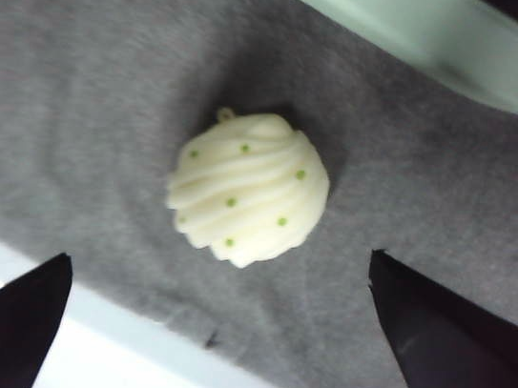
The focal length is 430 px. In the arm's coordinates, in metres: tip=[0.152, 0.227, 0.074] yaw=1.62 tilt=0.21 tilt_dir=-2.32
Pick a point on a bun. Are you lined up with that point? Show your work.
Bun: at (246, 188)
Spot straight below the gripper: (233, 234)
Offset right in the image ≈ 0.004 m
Offset up in the image ≈ 0.016 m
Image right, in the arm's axes = (cos(yaw), sin(yaw)) = (cos(1.62), sin(1.62)) = (-0.049, 0.999)
Image up, in the arm's axes = (-sin(yaw), cos(yaw)) = (-0.999, -0.049)
Move = offset right * image right + offset up * image up = 0.004 * (-0.049, 0.999) + 0.016 * (-0.999, -0.049) = (-0.016, 0.003) m
New position = tip + move = (0.152, 0.227) + (-0.016, 0.003) = (0.136, 0.230) m
Length of the move = sqrt((-0.016)^2 + 0.003^2) = 0.016 m
Lined up (within 0.02 m)? 0.016 < 0.02, so yes
